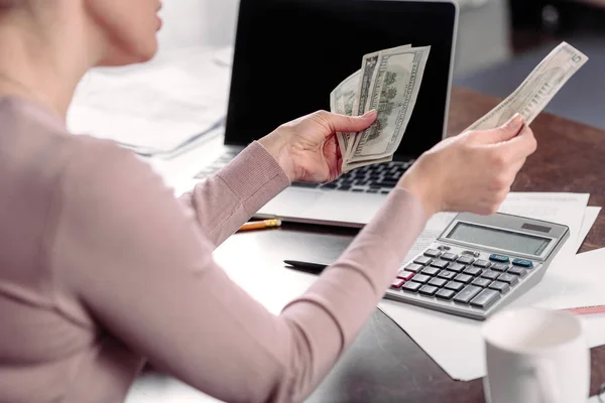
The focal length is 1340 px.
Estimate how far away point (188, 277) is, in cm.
110.3
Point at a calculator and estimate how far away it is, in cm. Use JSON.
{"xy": [480, 265], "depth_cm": 135.4}
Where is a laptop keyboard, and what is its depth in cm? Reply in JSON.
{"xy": [343, 183], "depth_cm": 164.5}
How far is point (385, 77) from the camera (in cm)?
145.7
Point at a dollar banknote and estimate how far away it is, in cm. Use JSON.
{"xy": [383, 96], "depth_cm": 145.6}
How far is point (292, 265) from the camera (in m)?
1.446
